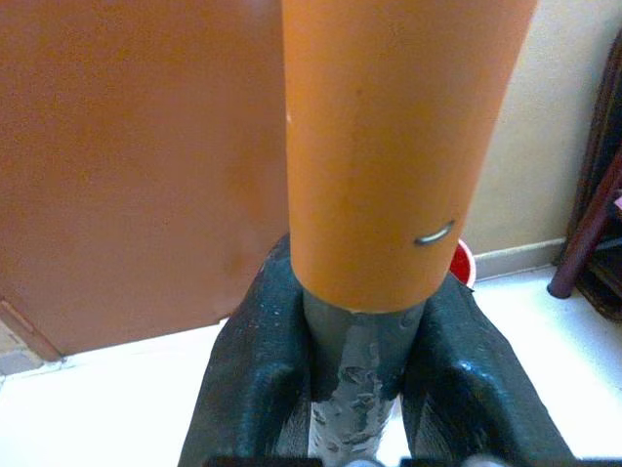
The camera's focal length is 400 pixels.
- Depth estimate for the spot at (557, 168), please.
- It's roughly 86 cm from the lens.
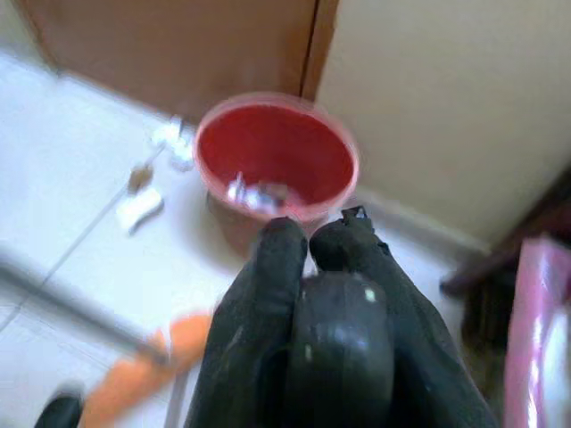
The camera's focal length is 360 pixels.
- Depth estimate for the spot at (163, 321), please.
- It's roughly 75 cm from the lens.
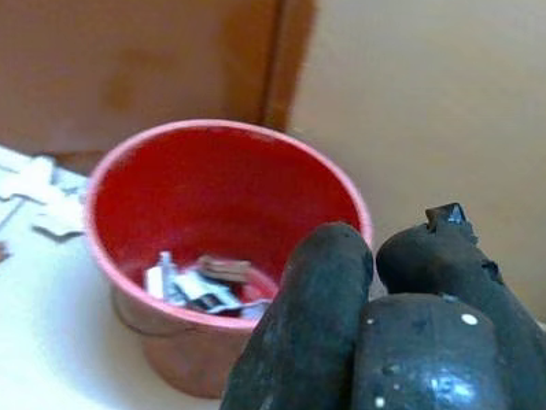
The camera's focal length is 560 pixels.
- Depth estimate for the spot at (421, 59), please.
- It's roughly 57 cm from the lens.
